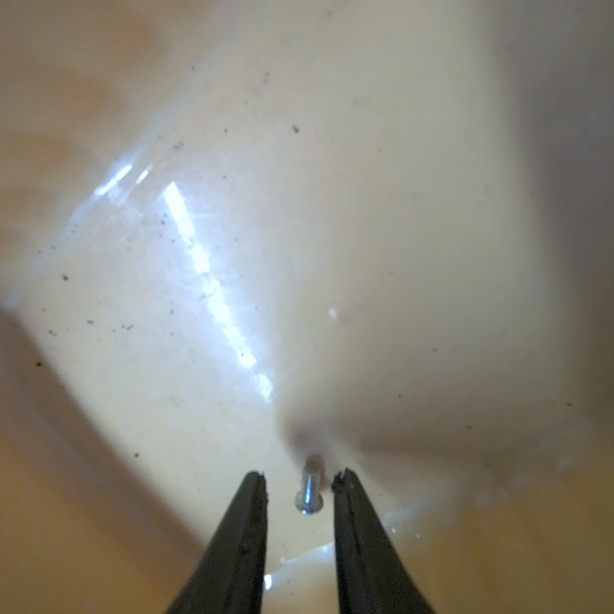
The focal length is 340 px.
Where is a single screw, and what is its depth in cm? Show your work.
Location: (308, 486)
Edges: (308, 515), (312, 454)
Size in pixels = sqrt((312 - 308)^2 + (515 - 454)^2) = 61 px
True size ≈ 1.9 cm
Depth = focal length * true size / size in pixels = 340 * 1.9 / 61 = 10.6 cm
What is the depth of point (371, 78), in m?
0.077
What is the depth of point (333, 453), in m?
0.110
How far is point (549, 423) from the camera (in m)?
0.099
